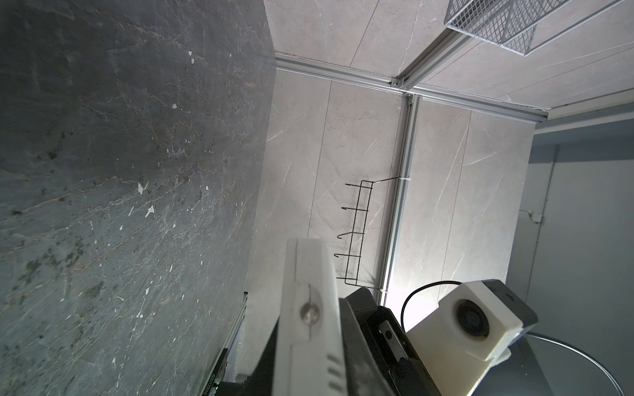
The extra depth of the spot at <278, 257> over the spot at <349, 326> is 27.9 in.
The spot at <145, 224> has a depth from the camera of 7.4 in.
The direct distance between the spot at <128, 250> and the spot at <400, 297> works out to 33.3 in.
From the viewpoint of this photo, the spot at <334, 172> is 30.4 in away.
